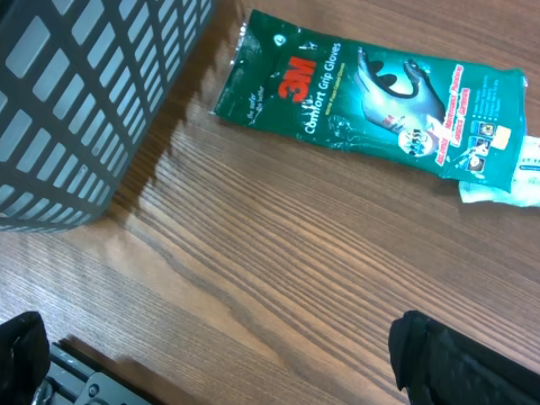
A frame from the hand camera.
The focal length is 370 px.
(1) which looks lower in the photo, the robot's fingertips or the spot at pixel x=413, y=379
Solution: The spot at pixel x=413, y=379 is lower in the photo.
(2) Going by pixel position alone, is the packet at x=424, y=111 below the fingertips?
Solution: No.
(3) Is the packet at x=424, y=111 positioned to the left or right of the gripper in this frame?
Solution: With respect to the fingers, the packet at x=424, y=111 is located on the right.
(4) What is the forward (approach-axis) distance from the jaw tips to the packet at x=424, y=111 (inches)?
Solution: The gripper's remaining advance to be level with the packet at x=424, y=111 is 12.0 inches.
